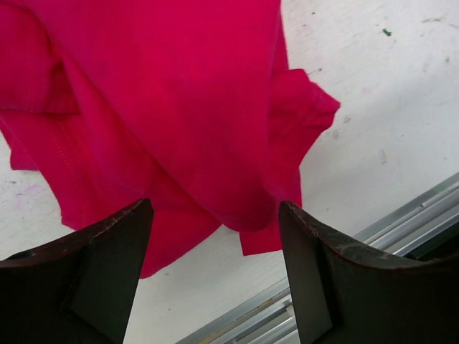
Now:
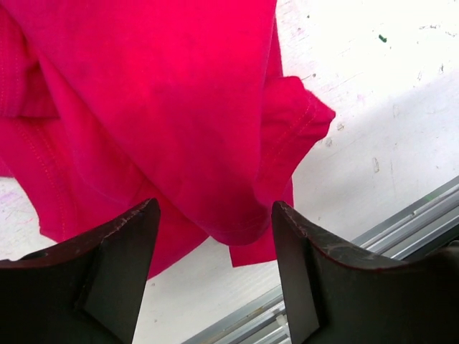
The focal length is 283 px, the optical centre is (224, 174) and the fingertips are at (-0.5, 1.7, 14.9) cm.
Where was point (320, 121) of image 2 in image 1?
[325, 111]
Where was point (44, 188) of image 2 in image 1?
[66, 180]
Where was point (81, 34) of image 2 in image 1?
[101, 33]
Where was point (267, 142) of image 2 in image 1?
[274, 133]
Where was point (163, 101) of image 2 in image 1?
[177, 95]
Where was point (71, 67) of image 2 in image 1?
[92, 65]
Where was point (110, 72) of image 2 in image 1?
[128, 69]
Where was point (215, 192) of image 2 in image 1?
[226, 179]
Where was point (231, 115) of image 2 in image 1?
[240, 106]
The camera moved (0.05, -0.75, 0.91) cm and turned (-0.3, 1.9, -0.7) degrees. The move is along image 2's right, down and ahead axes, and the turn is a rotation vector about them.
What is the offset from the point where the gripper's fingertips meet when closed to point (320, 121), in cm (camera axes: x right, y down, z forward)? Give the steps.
Match in image 1: (325, 111)
Lens distortion: small
Without the rotation = (325, 111) rotated by (0.3, -1.9, 0.7) degrees = (315, 111)
Disparity in y = 111 − 121 = -10 px
Pixels from centre = 111 − 174 = -63 px
Depth = (focal length × move down − pixels from centre × move ahead) / disparity = (283 × (-0.75) − (-63) × 0.91) / (-10) = (-212.25 − (-57.33)) / (-10) = -154.92 / (-10) = 15.5 cm
Right of the camera = (x − centre x) × depth / focal length = (320 − 224) × 15.5 / 283 = 5.3 cm
Down from the camera = (y − centre y) × depth / focal length = (121 − 174) × 15.5 / 283 = -2.9 cm
From the fingertips = (right, down, depth) − fingertips = (5.3, -2.9, 15.5) − (-0.5, 1.7, 14.9) = (5.8, -4.6, 0.6) cm
Is that point where the fingertips would close? no
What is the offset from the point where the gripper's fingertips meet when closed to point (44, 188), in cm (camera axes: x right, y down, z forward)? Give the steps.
Match in image 1: (66, 180)
Lens distortion: small
Without the rotation = (66, 180) rotated by (0.3, -1.9, 0.7) degrees = (53, 177)
Disparity in y = 177 − 188 = -11 px
Pixels from centre = 177 − 174 = 3 px
Depth = (focal length × move down − pixels from centre × move ahead) / disparity = (283 × (-0.75) − 3 × 0.91) / (-11) = (-212.25 − 2.73) / (-11) = -214.98 / (-11) = 19.5 cm
Right of the camera = (x − centre x) × depth / focal length = (44 − 224) × 19.5 / 283 = -12.4 cm
Down from the camera = (y − centre y) × depth / focal length = (188 − 174) × 19.5 / 283 = 1.0 cm
From the fingertips = (right, down, depth) − fingertips = (-12.4, 1.0, 19.5) − (-0.5, 1.7, 14.9) = (-11.9, -0.7, 4.6) cm
Is that point where the fingertips would close? no
